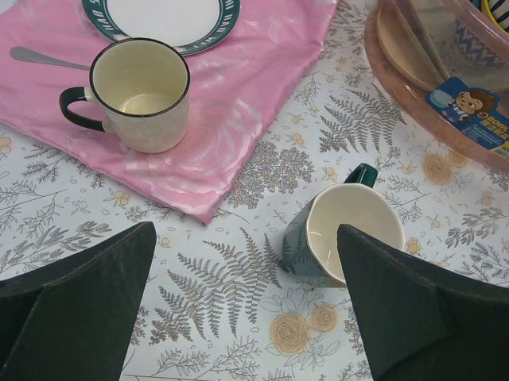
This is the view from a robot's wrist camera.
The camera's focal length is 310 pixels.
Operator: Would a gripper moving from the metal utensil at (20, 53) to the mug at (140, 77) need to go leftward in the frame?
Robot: no
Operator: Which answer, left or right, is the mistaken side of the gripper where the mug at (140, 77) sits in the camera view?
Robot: right
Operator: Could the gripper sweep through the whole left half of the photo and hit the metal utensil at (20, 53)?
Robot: yes
